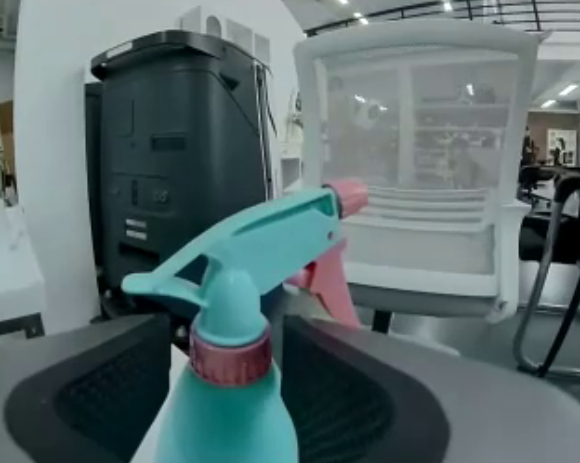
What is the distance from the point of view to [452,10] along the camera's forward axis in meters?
3.96

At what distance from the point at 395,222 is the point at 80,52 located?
111.4 cm

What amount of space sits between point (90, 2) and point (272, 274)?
120.2 cm

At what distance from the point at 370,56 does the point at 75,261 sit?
3.689 feet

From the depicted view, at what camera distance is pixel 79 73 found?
0.69 m

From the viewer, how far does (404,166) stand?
0.54 meters

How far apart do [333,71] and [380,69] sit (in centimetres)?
8.2

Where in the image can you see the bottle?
(224, 443)

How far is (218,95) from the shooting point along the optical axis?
71.1 cm

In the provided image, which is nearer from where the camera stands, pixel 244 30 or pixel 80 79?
pixel 80 79

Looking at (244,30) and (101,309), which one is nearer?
(101,309)

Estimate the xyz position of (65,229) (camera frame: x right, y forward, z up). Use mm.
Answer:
(-796, 811, -24)

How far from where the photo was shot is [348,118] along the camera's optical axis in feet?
1.67

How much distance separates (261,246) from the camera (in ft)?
0.36

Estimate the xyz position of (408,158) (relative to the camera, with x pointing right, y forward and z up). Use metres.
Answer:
(0.231, 0.526, 0.132)

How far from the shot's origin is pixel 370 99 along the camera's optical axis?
0.47 m

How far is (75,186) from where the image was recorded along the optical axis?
79.7cm
